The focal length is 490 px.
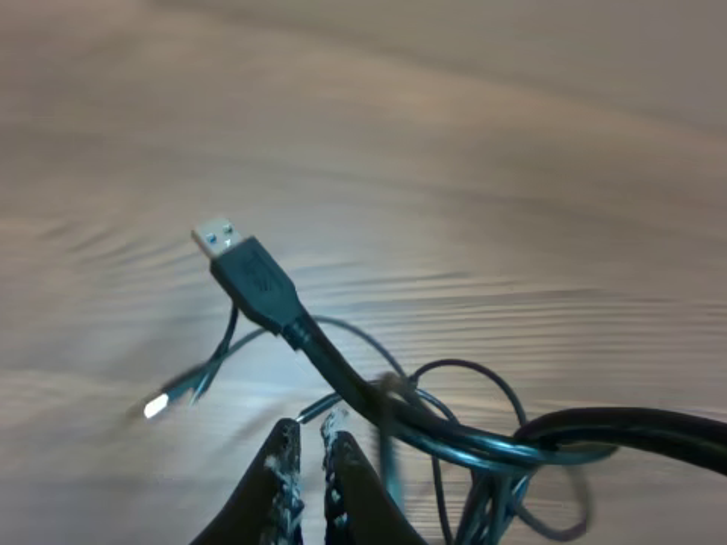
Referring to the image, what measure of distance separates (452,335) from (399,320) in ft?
0.181

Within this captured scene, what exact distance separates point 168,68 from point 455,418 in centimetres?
42.2

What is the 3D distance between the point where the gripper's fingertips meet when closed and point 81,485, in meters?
0.330

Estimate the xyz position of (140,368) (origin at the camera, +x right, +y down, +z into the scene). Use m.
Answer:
(-0.175, 0.075, 0.370)

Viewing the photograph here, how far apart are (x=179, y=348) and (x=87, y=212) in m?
0.138

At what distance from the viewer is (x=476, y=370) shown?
0.474 metres

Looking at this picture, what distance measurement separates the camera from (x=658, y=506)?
498mm

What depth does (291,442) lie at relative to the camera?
0.083m

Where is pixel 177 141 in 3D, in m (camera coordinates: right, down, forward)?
(-0.170, -0.120, 0.437)

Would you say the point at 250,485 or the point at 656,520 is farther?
the point at 656,520

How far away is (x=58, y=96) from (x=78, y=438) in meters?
0.293

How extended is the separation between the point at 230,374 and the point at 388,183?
0.243 metres

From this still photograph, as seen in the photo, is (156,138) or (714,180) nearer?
(156,138)

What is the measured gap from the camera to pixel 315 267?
0.448m

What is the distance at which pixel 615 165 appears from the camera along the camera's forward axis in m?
0.624

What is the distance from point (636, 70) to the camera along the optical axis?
2.103ft

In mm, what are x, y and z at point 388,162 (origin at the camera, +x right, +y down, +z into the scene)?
(24, -113, 510)

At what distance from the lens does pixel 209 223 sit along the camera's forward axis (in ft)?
1.327

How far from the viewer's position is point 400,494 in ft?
1.358

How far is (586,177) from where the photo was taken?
1.974ft

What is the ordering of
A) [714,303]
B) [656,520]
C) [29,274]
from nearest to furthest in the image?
[29,274], [656,520], [714,303]

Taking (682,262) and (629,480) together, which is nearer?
(629,480)

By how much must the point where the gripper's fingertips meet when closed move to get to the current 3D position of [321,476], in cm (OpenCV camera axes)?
(-2.5, 13.1, 30.1)

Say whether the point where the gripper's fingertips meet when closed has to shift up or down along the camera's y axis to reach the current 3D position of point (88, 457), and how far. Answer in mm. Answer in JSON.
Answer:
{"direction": "down", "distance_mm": 102}

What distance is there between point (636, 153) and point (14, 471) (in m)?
0.728

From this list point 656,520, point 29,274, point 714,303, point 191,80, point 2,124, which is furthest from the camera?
point 714,303

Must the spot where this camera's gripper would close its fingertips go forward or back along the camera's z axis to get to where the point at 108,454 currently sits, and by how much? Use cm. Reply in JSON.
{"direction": "forward", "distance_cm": 25.1}
